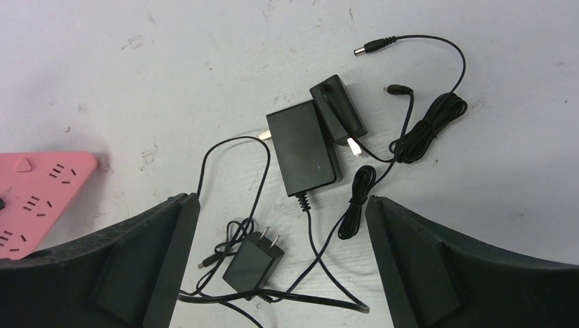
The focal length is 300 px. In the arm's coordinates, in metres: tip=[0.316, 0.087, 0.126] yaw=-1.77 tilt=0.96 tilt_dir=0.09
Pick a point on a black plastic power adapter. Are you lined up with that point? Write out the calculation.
Black plastic power adapter: pixel (258, 256)
Going straight down, the gripper lands at: (336, 187)
Gap right in the image ≈ -0.064 m
Gap up in the image ≈ -0.061 m
Image right, in the arm's axes = (cos(yaw), sin(yaw)) = (cos(-1.77), sin(-1.77)) = (-0.198, -0.980)
Image up, in the arm's axes = (-sin(yaw), cos(yaw)) = (0.980, -0.198)
Move = gap right × image right + gap up × image up = -0.064 × (-0.198, -0.980) + (-0.061) × (0.980, -0.198) = (-0.047, 0.075) m
New position = tip + move = (0.316, 0.087) + (-0.047, 0.075) = (0.269, 0.162) m
Distance to move = √((-0.047)² + 0.075²) = 0.089 m
Lined up (within 0.02 m)? 0.089 ≥ 0.02, so no
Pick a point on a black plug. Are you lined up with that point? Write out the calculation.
Black plug: pixel (330, 95)
Going straight down, the gripper lands at: (336, 187)
Gap right in the image ≈ 0.003 m
Gap up in the image ≈ 0.074 m
Image right, in the arm's axes = (cos(yaw), sin(yaw)) = (cos(-1.77), sin(-1.77)) = (-0.198, -0.980)
Image up, in the arm's axes = (-sin(yaw), cos(yaw)) = (0.980, -0.198)
Move = gap right × image right + gap up × image up = 0.003 × (-0.198, -0.980) + 0.074 × (0.980, -0.198) = (0.072, -0.018) m
New position = tip + move = (0.316, 0.087) + (0.072, -0.018) = (0.388, 0.069) m
Distance to move = √(0.072² + (-0.018)²) = 0.074 m
Lined up (within 0.02 m)? 0.074 ≥ 0.02, so no
